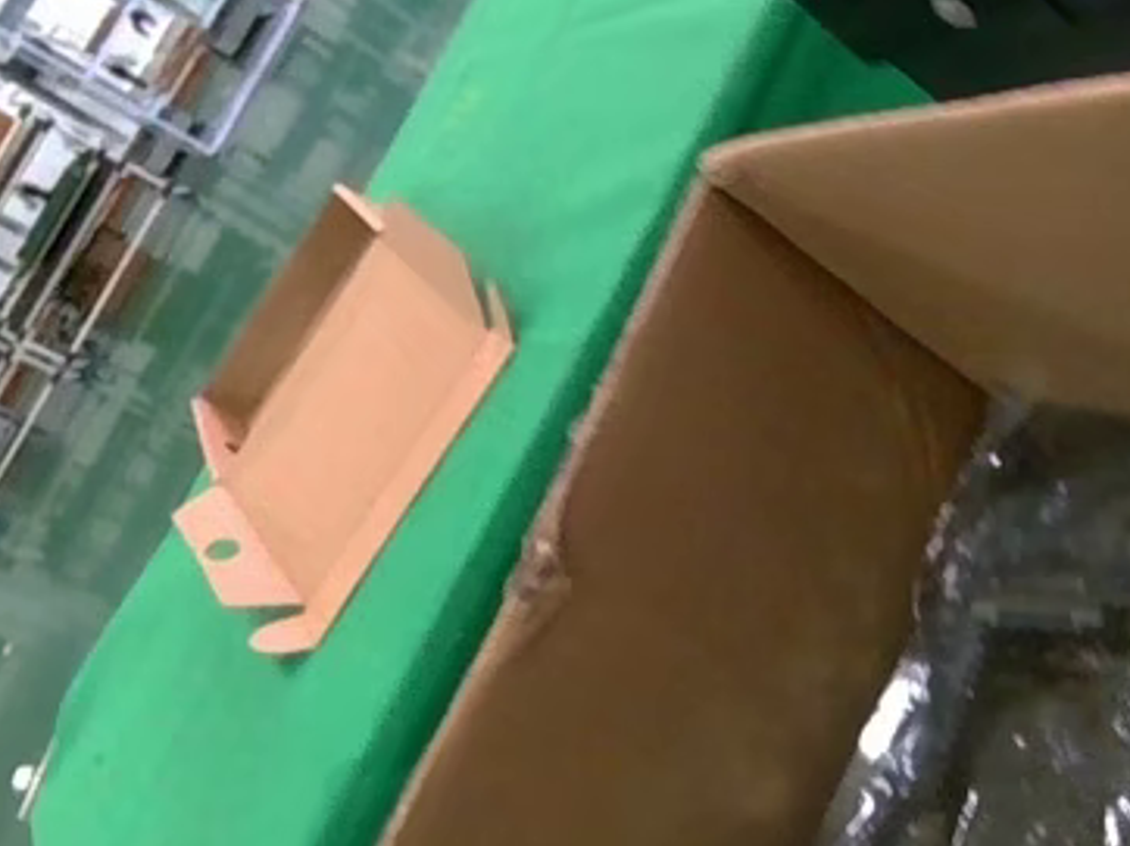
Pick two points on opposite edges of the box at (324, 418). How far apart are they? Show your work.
Real size: about 29.2 cm
Edge pixels: (213, 588), (442, 241)
Size in pixels = sqrt((442 - 213)^2 + (588 - 241)^2) = 416 px
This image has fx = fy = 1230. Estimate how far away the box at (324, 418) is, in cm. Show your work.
Depth = focal length * real size / size in pixels = 1230 * 29.2 / 416 = 86.3 cm
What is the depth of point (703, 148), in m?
0.731
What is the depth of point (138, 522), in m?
4.475
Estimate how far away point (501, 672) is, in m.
0.286
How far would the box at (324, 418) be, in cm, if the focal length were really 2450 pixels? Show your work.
Depth = focal length * real size / size in pixels = 2450 * 29.2 / 416 = 172.0 cm
